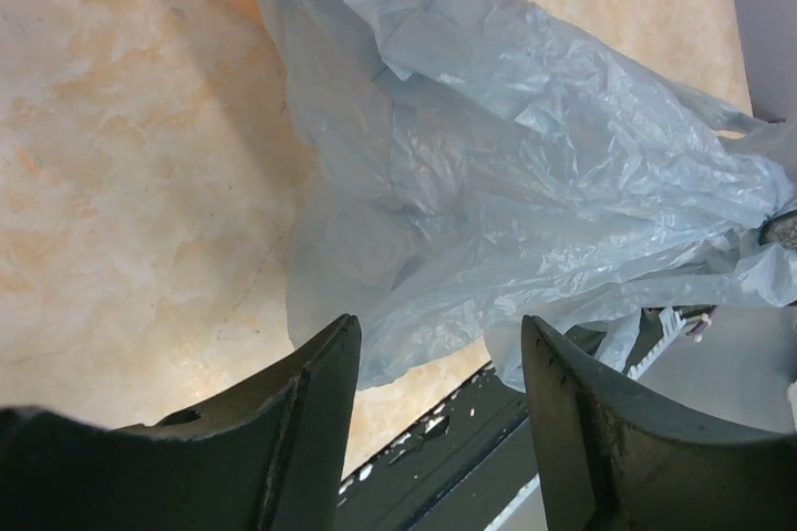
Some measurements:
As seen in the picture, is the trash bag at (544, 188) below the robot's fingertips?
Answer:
no
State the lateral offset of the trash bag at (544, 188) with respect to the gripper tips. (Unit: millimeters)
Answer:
38 to the right
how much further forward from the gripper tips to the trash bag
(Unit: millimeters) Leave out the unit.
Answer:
52
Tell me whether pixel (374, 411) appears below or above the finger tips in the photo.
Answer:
below
